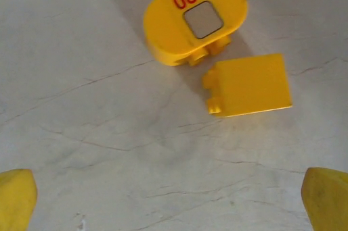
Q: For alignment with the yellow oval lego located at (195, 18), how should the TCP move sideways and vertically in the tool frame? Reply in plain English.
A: The in-plane displacement between the gripper axis and the yellow oval lego located at (195, 18) amounts to 17 millimetres to the right and 39 millimetres up.
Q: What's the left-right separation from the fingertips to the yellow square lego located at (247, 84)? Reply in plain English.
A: To be in line with the yellow square lego located at (247, 84), the fingertips should slide 46 millimetres to the right.
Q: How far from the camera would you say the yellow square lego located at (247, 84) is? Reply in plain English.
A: The distance between the lens and the yellow square lego located at (247, 84) is 149 millimetres.
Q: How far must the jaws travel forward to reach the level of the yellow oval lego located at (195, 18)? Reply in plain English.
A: The gripper's remaining advance to be level with the yellow oval lego located at (195, 18) is 86 millimetres.
